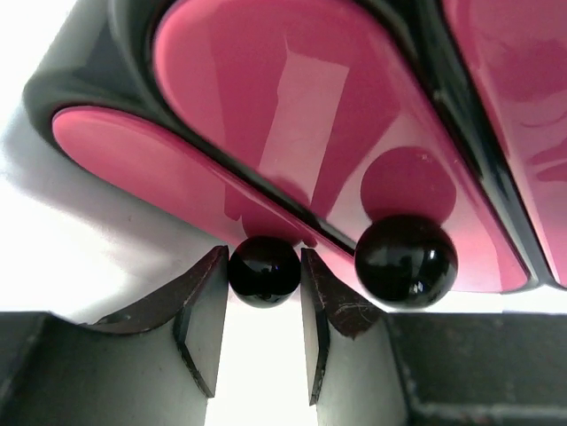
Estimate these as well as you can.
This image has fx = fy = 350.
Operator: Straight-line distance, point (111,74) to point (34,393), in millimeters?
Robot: About 70 millimeters
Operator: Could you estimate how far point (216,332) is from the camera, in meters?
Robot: About 0.12 meters
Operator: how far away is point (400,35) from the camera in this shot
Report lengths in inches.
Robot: About 2 inches
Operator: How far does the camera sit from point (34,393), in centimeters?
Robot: About 4 centimeters
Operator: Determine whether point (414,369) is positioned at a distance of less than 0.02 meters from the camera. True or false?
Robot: False
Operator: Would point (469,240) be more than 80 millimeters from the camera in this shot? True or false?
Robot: True
